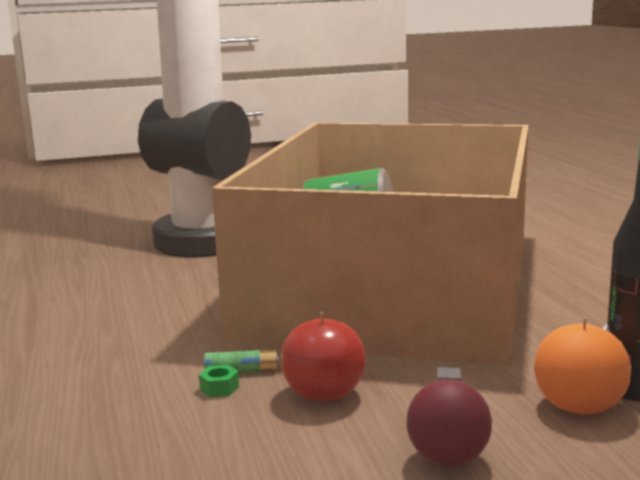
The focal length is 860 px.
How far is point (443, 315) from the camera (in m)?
0.84
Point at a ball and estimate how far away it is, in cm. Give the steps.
Position in the image: (449, 422)
Edges: (418, 392), (480, 453)
Size in the image = sqrt((480 - 418)^2 + (453 - 392)^2) = 87 px
True size ≈ 6.5 cm
Depth = focal length * true size / size in the image = 860 * 6.5 / 87 = 64.3 cm
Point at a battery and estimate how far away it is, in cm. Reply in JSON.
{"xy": [244, 360], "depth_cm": 83.6}
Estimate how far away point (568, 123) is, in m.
2.15
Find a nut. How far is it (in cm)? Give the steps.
Position in the image: (219, 381)
Edges: (199, 382), (238, 379)
Size in the image = sqrt((238 - 199)^2 + (382 - 379)^2) = 39 px
True size ≈ 3.6 cm
Depth = focal length * true size / size in the image = 860 * 3.6 / 39 = 79.4 cm
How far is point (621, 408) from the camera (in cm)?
75.5
